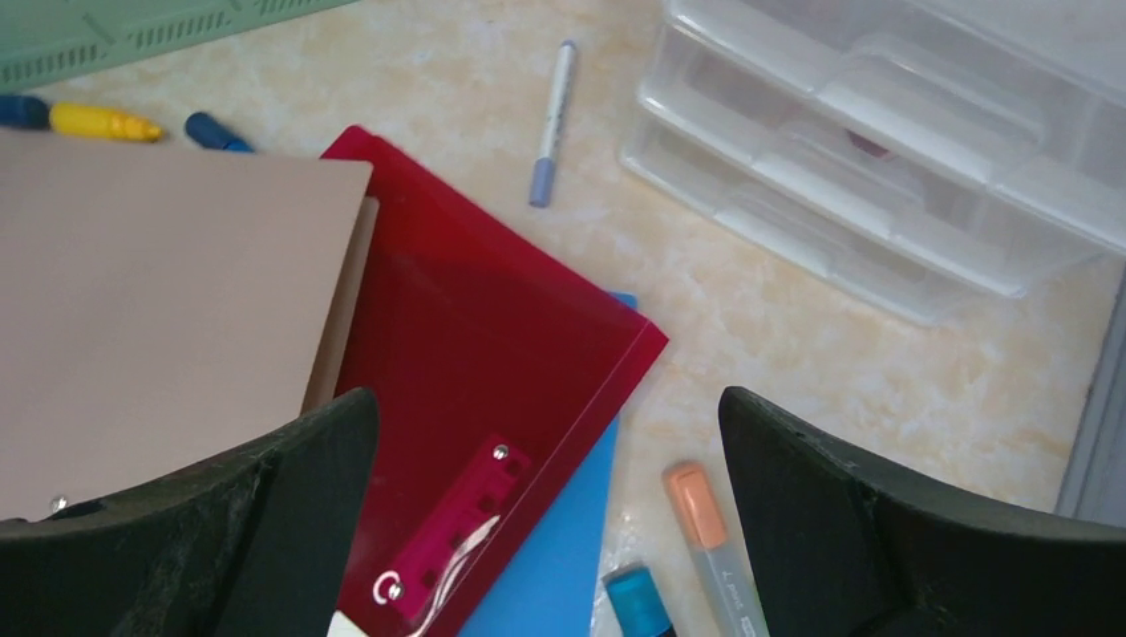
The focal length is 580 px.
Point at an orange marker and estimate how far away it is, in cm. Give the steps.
Position in the image: (733, 597)
Endpoints: (694, 561), (733, 545)
Size in pixels = √((733 − 694)² + (561 − 545)²) = 42 px
Real size ≈ 2.4 cm
Distance from the camera = focal length × real size ÷ size in pixels = 580 × 2.4 ÷ 42 = 33.1 cm
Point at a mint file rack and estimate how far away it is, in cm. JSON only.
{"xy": [68, 39], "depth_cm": 35.1}
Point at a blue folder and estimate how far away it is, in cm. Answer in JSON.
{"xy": [537, 603], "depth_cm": 30.7}
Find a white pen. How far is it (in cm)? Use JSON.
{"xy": [564, 63], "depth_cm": 38.9}
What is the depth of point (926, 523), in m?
0.07
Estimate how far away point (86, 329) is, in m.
0.31
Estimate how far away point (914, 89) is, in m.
0.23
